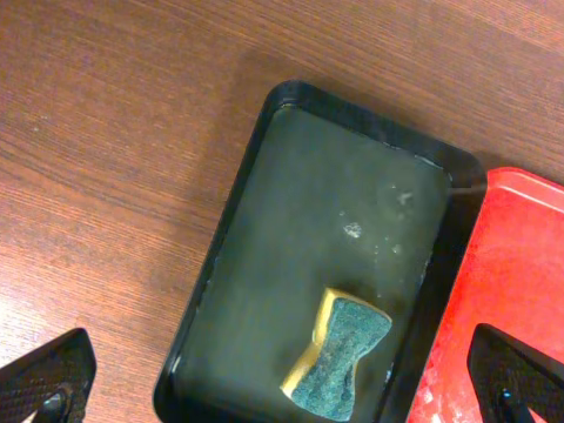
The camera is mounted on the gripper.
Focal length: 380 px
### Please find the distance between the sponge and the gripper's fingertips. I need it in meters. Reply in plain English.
Right now, the sponge is 0.217 metres from the gripper tips.

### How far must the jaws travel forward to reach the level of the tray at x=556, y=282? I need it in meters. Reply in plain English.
The approach-axis offset between the TCP and the tray at x=556, y=282 is 0.215 metres.

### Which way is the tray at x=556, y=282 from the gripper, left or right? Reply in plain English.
Aligning the TCP with the tray at x=556, y=282 requires a shift to the right.

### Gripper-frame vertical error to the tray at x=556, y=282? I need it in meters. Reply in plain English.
The up/down move of the end effector in its own frame that lines it up with the tray at x=556, y=282 is 0.140 metres down.

